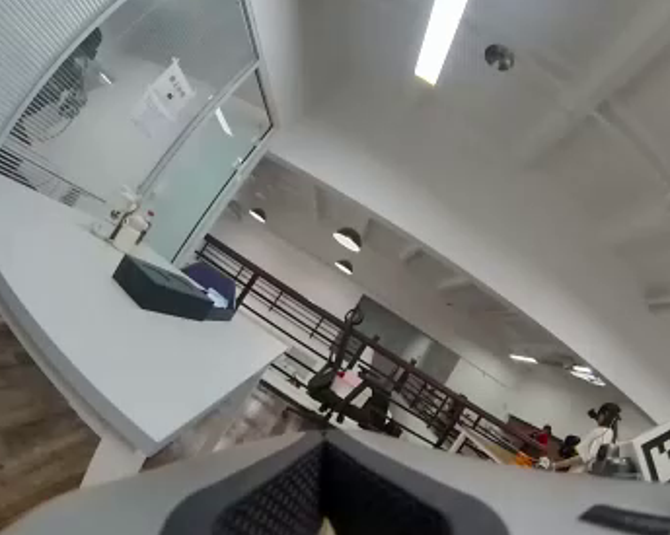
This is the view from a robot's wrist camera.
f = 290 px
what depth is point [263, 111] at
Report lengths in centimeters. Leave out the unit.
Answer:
274.5
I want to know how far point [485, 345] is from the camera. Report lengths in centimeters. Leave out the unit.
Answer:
487.6
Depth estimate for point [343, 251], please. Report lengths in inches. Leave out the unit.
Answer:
195.6
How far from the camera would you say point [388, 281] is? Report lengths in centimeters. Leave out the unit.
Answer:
504.9
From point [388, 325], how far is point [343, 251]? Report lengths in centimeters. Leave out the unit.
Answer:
147.7
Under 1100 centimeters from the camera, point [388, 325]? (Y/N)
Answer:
Y.
